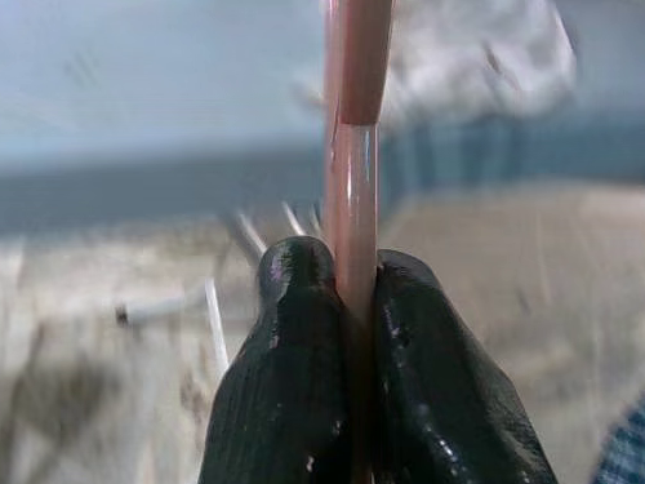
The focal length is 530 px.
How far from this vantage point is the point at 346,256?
7.9 cm

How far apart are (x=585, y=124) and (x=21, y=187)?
29.2 centimetres

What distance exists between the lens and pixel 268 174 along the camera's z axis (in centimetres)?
24.5

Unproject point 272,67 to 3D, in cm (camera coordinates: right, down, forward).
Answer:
(-2.9, -10.1, 29.9)

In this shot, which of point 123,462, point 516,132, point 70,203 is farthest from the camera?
point 123,462

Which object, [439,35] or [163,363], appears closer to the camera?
[439,35]

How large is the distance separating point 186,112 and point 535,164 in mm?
194

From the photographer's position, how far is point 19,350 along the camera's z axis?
106.1cm

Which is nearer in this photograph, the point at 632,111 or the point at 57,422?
the point at 632,111

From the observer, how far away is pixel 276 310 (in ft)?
0.231

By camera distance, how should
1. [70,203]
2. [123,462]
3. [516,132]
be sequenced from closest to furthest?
1. [70,203]
2. [516,132]
3. [123,462]

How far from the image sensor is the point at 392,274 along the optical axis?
0.077 m

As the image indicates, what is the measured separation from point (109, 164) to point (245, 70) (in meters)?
0.109

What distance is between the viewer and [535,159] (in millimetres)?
297

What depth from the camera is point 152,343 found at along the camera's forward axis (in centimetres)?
109.9

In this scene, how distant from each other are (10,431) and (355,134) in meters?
1.067

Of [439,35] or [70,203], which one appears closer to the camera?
[70,203]

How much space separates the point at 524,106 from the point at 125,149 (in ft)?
0.668

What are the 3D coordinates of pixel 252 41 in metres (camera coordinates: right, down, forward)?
(-0.046, -0.129, 0.334)

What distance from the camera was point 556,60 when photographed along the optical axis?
312mm

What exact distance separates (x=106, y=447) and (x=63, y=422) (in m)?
0.101

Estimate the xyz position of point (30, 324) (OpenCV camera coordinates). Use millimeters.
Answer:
(-635, 179, 1118)

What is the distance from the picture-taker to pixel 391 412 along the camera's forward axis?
62mm
